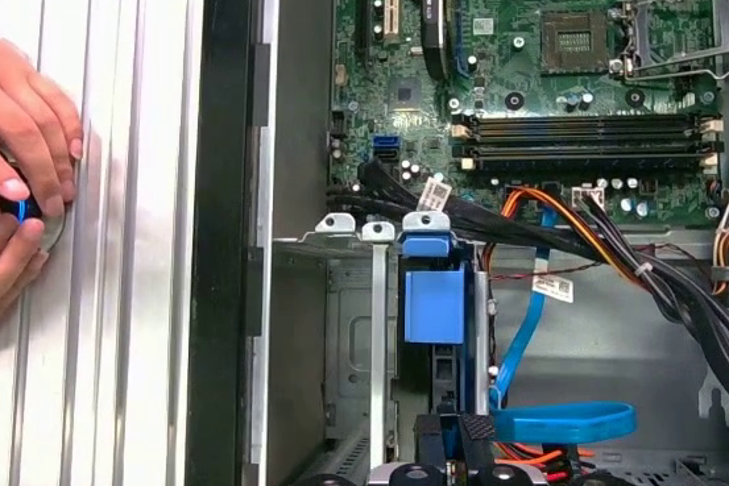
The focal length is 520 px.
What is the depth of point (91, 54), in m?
0.40
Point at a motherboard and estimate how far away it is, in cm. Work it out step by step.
Position in the image: (516, 50)
Edges: (333, 59), (719, 72)
Span in the image = sqrt((719 - 333)^2 + (72 - 59)^2) = 386 px
True span ≈ 24.6 cm
Distance from the camera = focal length * true span / span in the image = 520 * 24.6 / 386 = 33.1 cm
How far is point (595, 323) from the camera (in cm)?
34.1
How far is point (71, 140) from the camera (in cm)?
38.0
